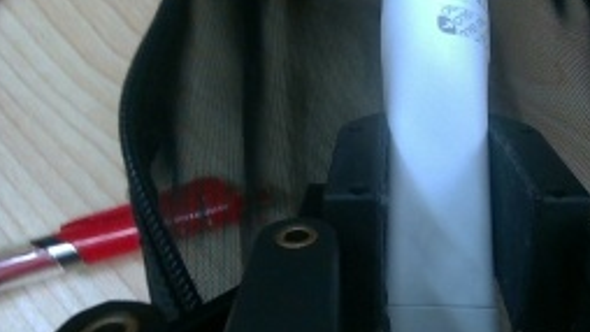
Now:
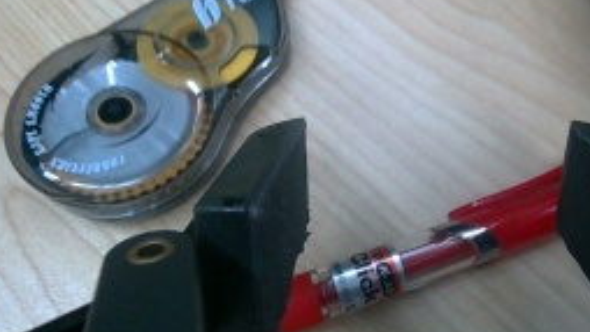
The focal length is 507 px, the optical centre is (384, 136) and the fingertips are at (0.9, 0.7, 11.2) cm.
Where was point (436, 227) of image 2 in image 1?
[35, 240]
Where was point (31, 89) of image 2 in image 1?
out of view
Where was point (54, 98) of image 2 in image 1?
out of view
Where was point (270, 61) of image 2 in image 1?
out of view
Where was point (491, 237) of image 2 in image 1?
[77, 252]
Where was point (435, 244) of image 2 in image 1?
[20, 258]
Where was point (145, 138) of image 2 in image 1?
out of view
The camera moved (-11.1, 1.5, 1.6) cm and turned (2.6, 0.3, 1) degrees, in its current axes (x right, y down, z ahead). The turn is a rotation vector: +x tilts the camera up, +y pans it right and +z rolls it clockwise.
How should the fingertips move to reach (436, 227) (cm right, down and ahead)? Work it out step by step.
In image 1: (35, 240)
Lens distortion: small
Without the rotation = (35, 240) rotated by (-2.6, -0.3, -1) degrees = (29, 271)
Parallax in x = 29 - 436 = -407 px
Pixels from centre = 29 - 384 = -355 px
Depth = (focal length · move right - pixels from centre · move ahead) / parallax = (507 · (-11.1) - (-355) · 1.6) / (-407) = (-5627.7 - (-568)) / (-407) = -5059.7 / (-407) = 12.4 cm
Right of the camera = (x - centre x) · depth / focal length = (436 - 384) · 12.4 / 507 = 1.3 cm
Down from the camera = (y - centre y) · depth / focal length = (227 - 136) · 12.4 / 507 = 2.2 cm
Offset = (right, down, depth) - fingertips = (1.3, 2.2, 12.4) - (0.9, 0.7, 11.2) = (0.4, 1.5, 1.2) cm
Between the fingers? no
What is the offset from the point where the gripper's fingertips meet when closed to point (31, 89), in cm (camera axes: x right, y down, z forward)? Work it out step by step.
In image 1: out of view, so can't triangulate
Depth ≈ 11.9 cm
Right of the camera = (x - centre x) · depth / focal length = (31 - 384) · 11.9 / 507 = -8.3 cm
Down from the camera = (y - centre y) · depth / focal length = (89 - 136) · 11.9 / 507 = -1.1 cm
Offset = (right, down, depth) - fingertips = (-8.3, -1.1, 11.9) - (0.9, 0.7, 11.2) = (-9.2, -1.8, 0.7) cm
Between the fingers? no
